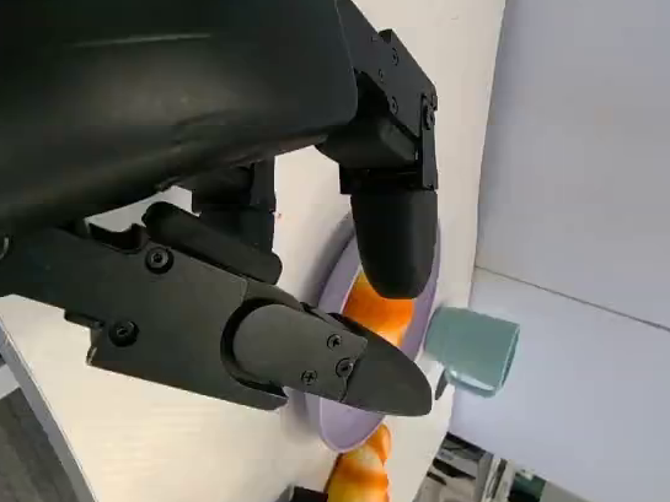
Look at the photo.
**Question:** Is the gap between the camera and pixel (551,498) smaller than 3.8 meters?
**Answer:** yes

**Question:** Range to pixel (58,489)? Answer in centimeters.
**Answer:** 109.6 centimeters

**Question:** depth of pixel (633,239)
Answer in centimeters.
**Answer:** 54.4 centimeters

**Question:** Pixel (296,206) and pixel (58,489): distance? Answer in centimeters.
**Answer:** 114.4 centimeters

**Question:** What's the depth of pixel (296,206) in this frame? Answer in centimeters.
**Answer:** 28.2 centimeters

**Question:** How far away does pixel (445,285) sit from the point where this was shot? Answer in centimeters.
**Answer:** 61.8 centimeters

